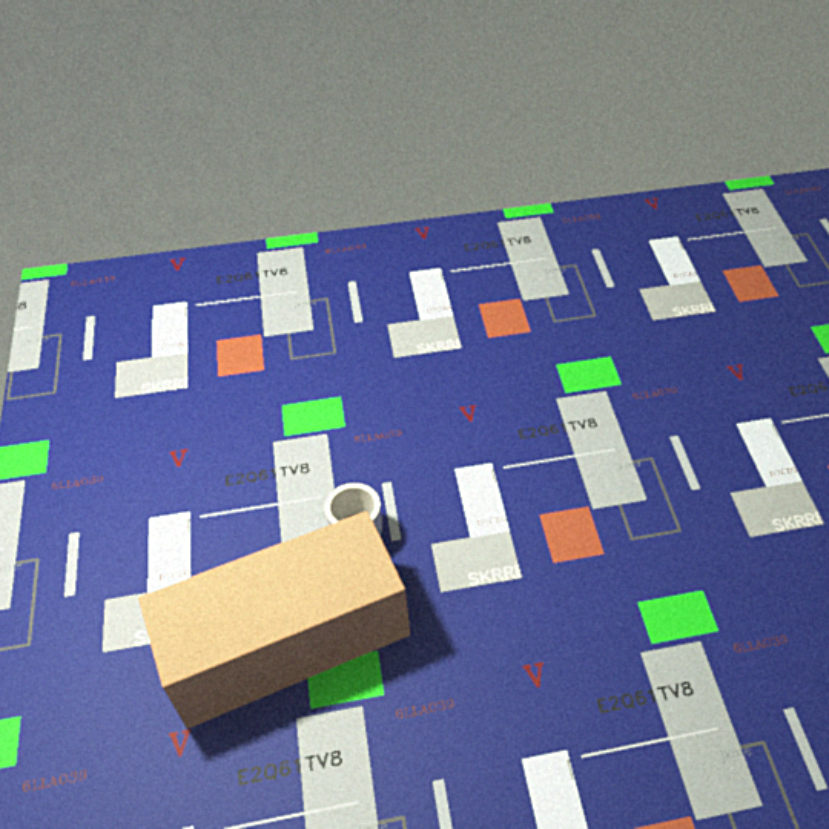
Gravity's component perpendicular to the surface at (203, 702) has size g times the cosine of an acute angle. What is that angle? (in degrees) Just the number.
90
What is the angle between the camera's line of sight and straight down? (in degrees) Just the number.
40
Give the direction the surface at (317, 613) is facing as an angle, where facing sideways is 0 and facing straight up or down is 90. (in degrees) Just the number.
89
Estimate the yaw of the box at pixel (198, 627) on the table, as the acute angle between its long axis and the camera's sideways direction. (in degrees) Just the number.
23
